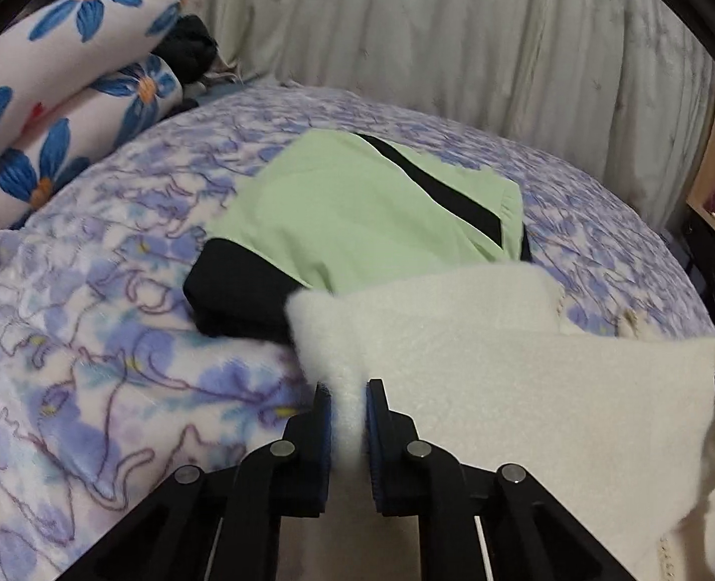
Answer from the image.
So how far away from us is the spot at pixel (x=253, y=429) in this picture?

5.9 inches

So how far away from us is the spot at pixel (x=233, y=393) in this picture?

6.4 inches

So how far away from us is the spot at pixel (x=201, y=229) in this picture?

10.7 inches

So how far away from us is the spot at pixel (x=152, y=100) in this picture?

18.1 inches

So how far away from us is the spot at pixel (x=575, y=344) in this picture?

7.4 inches

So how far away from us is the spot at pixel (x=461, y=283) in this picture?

8.0 inches

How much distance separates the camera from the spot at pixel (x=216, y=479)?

2.5 inches

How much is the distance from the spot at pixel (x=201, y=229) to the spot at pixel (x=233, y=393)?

7.2 inches

